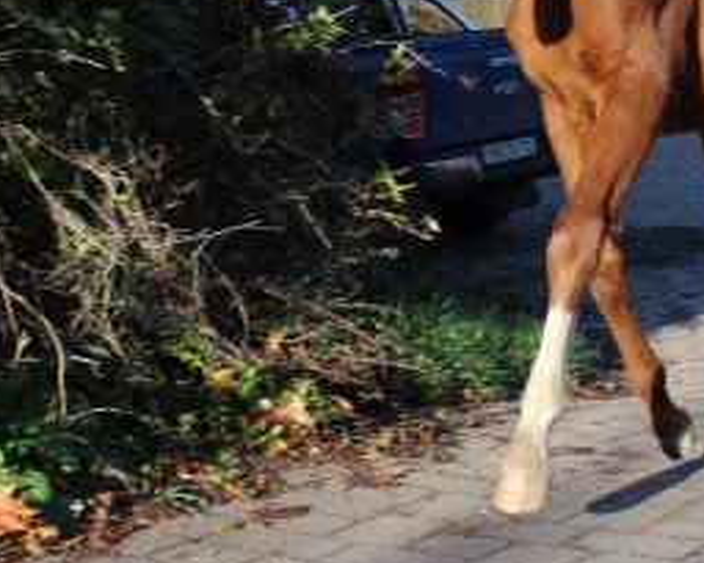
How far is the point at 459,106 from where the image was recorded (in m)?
9.79

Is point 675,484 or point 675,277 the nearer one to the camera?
point 675,484

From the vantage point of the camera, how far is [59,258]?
17.1 ft

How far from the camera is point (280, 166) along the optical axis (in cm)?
593

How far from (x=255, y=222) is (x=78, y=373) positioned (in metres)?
0.85

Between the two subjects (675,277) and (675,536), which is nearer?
(675,536)

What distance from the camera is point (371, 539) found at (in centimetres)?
475

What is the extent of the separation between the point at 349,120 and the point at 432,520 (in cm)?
190

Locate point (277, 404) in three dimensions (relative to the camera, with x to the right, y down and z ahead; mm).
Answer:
(-266, 432, 5762)

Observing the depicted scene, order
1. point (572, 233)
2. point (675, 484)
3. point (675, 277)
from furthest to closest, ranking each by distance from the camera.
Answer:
point (675, 277) → point (675, 484) → point (572, 233)

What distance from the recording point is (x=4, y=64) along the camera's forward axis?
16.3ft

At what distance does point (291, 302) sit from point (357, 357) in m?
0.33

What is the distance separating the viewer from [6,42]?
5.00 meters

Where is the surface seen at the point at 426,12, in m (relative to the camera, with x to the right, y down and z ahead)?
(0.53, -1.92, 11.40)

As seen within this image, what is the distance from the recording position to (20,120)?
5.09 metres

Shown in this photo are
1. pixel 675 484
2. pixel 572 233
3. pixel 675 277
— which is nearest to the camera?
pixel 572 233

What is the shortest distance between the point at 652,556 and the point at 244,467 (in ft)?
4.93

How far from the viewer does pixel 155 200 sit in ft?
18.0

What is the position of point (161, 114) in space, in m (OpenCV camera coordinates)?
(-0.67, -0.59, 5.64)

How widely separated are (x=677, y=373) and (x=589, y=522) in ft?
7.92

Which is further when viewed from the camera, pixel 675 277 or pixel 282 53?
pixel 675 277

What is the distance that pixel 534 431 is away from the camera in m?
4.22

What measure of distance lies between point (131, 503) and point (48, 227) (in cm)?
97
